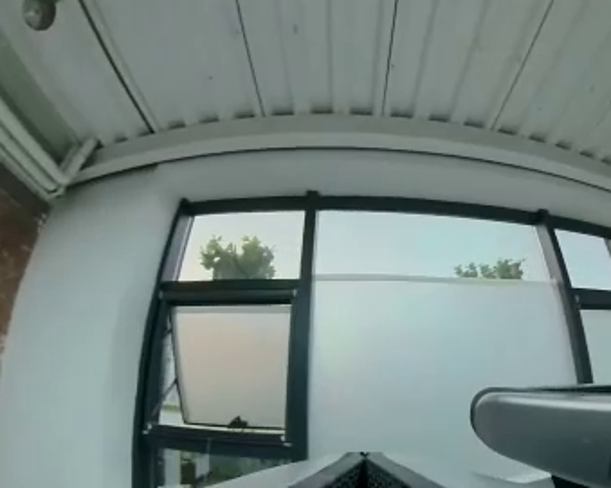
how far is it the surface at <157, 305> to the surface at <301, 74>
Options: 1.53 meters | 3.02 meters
1.53 meters

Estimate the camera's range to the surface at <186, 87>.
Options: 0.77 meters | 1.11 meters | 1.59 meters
1.59 meters

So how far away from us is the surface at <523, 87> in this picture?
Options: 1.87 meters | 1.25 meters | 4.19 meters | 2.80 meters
1.25 meters

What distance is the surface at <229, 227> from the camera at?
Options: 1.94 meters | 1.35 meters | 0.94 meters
1.94 meters

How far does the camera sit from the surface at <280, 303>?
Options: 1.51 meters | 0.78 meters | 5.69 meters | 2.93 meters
1.51 meters

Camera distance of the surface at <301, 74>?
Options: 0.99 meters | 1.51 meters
1.51 meters

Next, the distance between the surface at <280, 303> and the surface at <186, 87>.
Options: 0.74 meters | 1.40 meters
1.40 meters

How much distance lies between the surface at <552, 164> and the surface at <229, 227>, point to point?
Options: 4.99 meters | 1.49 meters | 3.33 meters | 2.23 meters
2.23 meters

